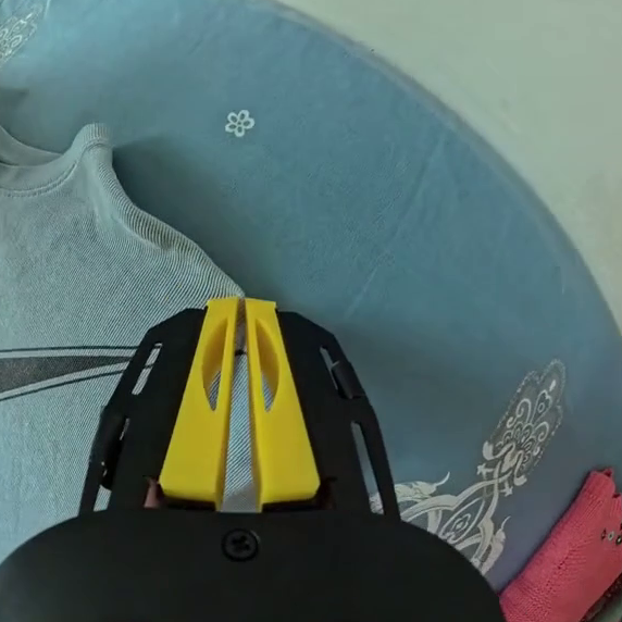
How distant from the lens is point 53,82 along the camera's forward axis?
0.183m

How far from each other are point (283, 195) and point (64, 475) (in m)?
0.334

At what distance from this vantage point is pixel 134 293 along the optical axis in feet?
0.697

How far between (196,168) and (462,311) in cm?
25.4

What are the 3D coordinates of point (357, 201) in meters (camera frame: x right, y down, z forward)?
(0.039, -0.086, 0.238)

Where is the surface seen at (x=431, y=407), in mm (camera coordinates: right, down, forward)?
(109, 84, 259)

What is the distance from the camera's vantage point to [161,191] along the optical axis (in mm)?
212

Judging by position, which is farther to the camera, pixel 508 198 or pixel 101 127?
pixel 508 198

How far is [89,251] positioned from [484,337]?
0.354 meters

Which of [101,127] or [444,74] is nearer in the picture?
[101,127]

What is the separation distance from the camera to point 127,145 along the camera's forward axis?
204 millimetres

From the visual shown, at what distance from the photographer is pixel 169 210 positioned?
214mm

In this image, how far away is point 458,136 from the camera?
252mm

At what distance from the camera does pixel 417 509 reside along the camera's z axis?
0.266 m

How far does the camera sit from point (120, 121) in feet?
0.659

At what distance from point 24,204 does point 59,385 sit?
0.174 m

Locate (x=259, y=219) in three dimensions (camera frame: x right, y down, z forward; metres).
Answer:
(-0.038, -0.071, 0.226)

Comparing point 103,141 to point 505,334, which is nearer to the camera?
point 103,141

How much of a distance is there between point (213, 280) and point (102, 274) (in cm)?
9.6

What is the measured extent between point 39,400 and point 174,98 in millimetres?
306

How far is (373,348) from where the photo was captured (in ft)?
0.810
